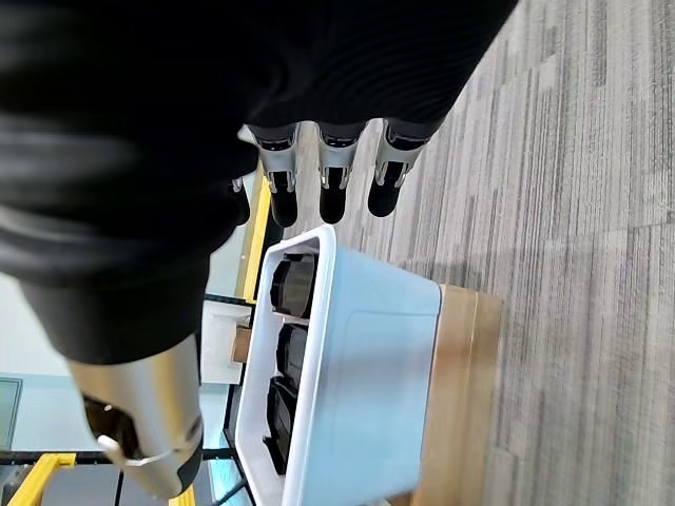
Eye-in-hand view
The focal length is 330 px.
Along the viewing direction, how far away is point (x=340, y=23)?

About 6.0 cm.

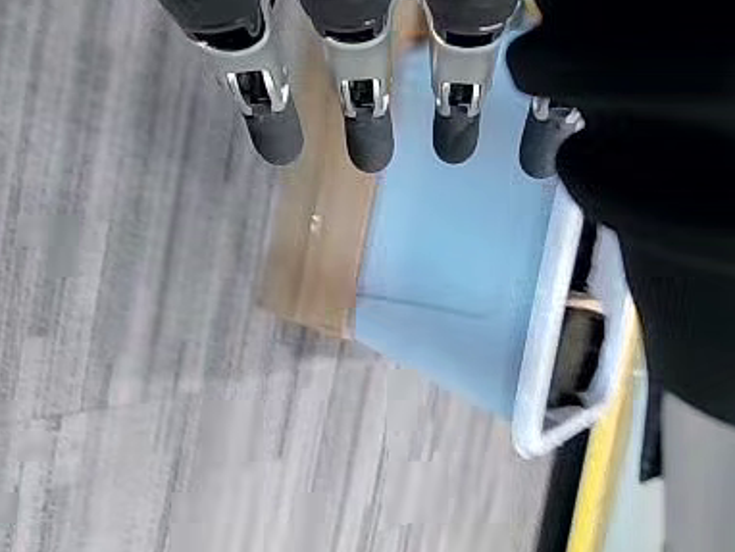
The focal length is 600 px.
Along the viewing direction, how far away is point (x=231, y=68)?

About 13.3 cm.

